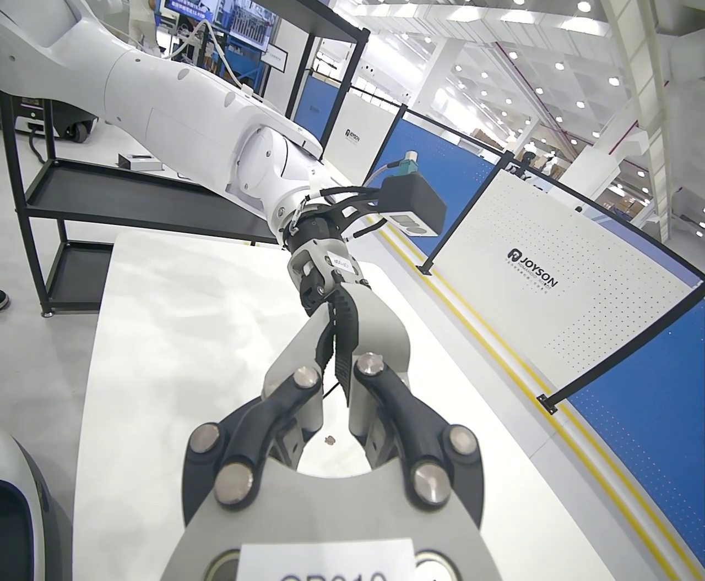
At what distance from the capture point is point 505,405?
5.090 ft

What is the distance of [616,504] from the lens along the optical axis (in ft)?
4.298

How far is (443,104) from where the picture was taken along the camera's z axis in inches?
189.93

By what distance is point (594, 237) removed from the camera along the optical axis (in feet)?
3.698

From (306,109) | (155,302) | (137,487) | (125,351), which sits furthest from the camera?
(306,109)

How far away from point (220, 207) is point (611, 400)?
7.149 ft

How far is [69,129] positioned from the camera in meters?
1.514

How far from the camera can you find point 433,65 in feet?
14.206

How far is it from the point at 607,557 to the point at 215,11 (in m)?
4.749

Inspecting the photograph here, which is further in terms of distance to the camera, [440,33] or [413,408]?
[440,33]

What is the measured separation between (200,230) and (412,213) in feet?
2.558

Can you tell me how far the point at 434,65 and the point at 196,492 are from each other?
608.0cm

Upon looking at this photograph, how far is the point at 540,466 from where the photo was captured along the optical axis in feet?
4.264

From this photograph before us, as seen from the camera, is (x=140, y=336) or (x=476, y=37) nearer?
(x=140, y=336)

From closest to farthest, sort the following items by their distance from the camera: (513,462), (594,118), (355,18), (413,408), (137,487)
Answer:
(413,408) < (137,487) < (513,462) < (594,118) < (355,18)

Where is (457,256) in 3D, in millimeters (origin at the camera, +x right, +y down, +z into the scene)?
(706, -211, 1588)

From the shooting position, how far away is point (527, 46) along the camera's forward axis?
390.9cm

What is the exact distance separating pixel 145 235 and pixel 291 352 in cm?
48.5

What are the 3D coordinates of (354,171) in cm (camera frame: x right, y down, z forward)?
(14.9, -124.2, 272.0)

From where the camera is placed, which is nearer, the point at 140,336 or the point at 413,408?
the point at 413,408

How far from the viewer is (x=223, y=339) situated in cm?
36.6

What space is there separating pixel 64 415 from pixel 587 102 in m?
7.105

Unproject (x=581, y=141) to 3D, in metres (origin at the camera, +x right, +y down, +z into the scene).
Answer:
(4.386, -2.743, 4.395)
